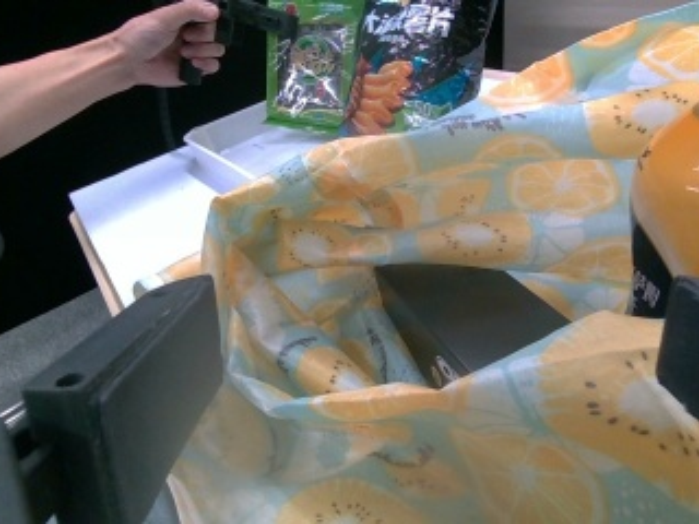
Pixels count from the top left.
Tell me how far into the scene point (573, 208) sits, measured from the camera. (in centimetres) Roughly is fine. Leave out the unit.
19
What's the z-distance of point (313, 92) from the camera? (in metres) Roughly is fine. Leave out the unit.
0.52
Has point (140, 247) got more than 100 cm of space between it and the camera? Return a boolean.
False
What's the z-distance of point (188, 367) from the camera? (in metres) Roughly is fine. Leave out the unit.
0.08
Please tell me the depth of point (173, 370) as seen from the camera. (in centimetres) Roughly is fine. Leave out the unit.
8
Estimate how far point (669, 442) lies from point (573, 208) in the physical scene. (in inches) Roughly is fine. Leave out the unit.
5
